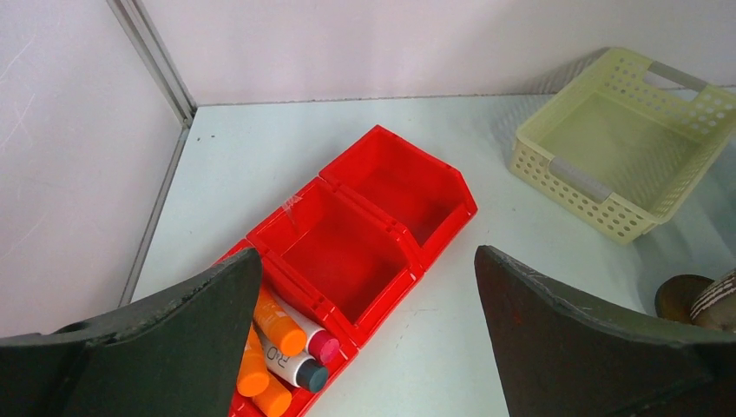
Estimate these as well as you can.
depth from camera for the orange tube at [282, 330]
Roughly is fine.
~14in
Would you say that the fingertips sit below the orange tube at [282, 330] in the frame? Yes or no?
no
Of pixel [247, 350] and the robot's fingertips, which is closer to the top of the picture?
the robot's fingertips
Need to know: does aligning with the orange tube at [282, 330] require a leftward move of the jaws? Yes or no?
yes
